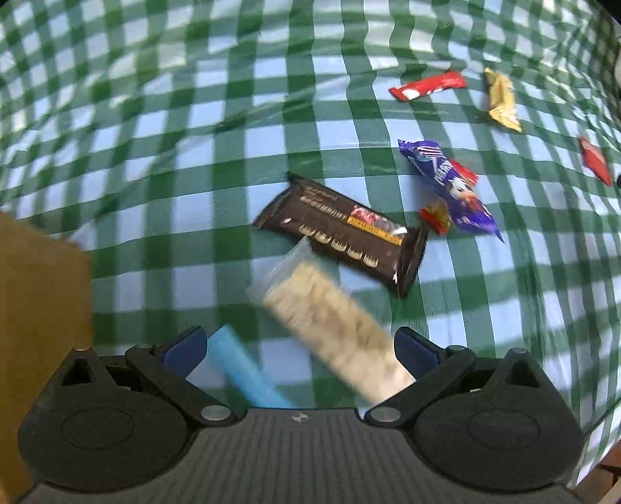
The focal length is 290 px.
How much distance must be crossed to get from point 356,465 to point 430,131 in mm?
257

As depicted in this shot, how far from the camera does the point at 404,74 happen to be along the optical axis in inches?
9.34

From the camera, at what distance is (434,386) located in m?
0.07

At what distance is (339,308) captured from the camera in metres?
0.17

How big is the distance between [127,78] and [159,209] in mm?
182

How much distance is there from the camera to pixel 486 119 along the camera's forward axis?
0.23 m

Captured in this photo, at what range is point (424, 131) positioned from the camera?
0.22 meters

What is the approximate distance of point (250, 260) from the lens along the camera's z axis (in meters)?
0.20

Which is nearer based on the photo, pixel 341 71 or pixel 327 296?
pixel 327 296

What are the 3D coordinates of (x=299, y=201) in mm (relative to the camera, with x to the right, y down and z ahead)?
(-2, -40, 197)

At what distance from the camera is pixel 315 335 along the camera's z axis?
0.535ft

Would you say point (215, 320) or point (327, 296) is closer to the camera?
point (327, 296)

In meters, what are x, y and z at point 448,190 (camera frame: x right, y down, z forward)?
(0.099, -0.046, 0.173)

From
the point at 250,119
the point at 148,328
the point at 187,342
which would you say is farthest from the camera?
the point at 250,119

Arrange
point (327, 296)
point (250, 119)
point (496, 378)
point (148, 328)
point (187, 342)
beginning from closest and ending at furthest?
point (496, 378)
point (187, 342)
point (327, 296)
point (148, 328)
point (250, 119)

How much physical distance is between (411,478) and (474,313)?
0.601ft

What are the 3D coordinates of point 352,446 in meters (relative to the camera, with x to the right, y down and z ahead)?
(0.010, 0.038, 0.049)

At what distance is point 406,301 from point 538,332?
0.423ft

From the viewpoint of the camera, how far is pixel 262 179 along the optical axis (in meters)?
0.21

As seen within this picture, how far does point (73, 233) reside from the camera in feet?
0.68

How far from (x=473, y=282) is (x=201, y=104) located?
28.1 cm

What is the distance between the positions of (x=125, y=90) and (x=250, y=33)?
0.491ft

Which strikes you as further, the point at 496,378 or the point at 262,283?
the point at 262,283
